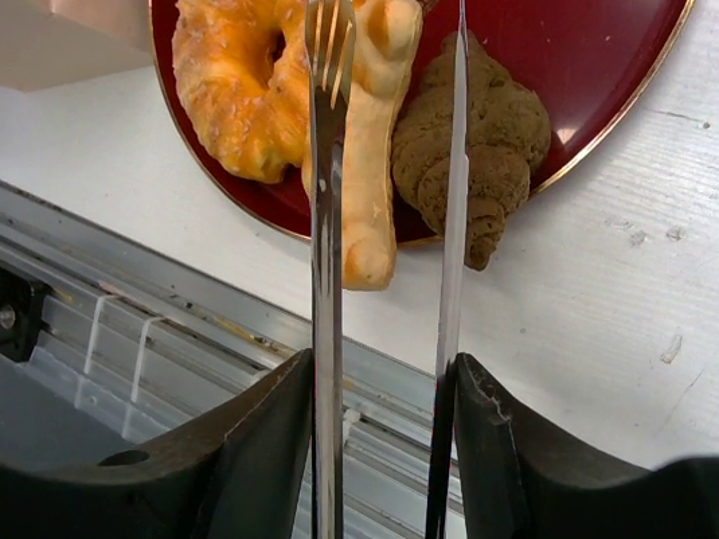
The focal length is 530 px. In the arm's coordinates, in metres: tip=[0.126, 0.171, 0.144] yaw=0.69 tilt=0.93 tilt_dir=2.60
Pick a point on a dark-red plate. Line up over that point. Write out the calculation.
Dark-red plate: at (583, 40)
Where the gripper would land: (500, 332)
Gap right in the picture ≈ 0.040 m
Gap up in the picture ≈ 0.137 m
Picture right, in the arm's axes = (cos(yaw), sin(yaw)) = (cos(0.69), sin(0.69)) = (0.771, 0.637)
Picture up, in the arm's axes = (-sin(yaw), cos(yaw)) = (-0.637, 0.771)
Move = gap right × picture right + gap up × picture up = 0.040 × (0.771, 0.637) + 0.137 × (-0.637, 0.771) = (-0.056, 0.131) m
New position = tip + move = (0.126, 0.171) + (-0.056, 0.131) = (0.070, 0.302) m
Length of the move = √((-0.056)² + 0.131²) = 0.142 m
Lined up to begin with (within 0.02 m)? 0.142 ≥ 0.02, so no
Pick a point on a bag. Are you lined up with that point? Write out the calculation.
Bag: at (49, 31)
Where the gripper would land: (500, 332)
Gap right in the picture ≈ -0.249 m
Gap up in the picture ≈ 0.171 m
Picture right, in the arm's axes = (cos(yaw), sin(yaw)) = (cos(0.69), sin(0.69)) = (0.771, 0.637)
Picture up, in the arm's axes = (-sin(yaw), cos(yaw)) = (-0.637, 0.771)
Move = gap right × picture right + gap up × picture up = -0.249 × (0.771, 0.637) + 0.171 × (-0.637, 0.771) = (-0.301, -0.027) m
New position = tip + move = (0.126, 0.171) + (-0.301, -0.027) = (-0.175, 0.144) m
Length of the move = √((-0.301)² + (-0.027)²) = 0.302 m
Lined up (within 0.02 m)? 0.302 ≥ 0.02, so no
